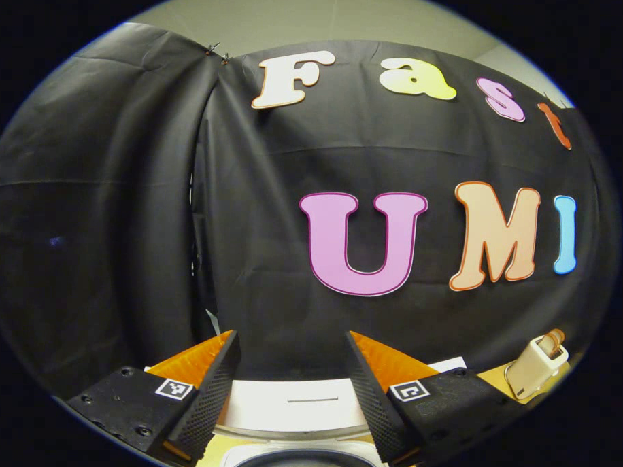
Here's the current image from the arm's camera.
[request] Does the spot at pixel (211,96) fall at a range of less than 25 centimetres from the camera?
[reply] Nope.
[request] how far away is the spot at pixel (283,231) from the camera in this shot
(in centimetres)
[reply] Roughly 55.2 centimetres.
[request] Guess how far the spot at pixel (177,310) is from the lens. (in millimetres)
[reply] Roughly 433 millimetres.
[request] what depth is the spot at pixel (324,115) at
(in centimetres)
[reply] Roughly 52.5 centimetres.
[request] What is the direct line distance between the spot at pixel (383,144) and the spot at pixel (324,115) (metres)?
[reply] Roughly 0.191 metres.
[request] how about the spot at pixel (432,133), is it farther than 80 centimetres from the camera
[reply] Nope.
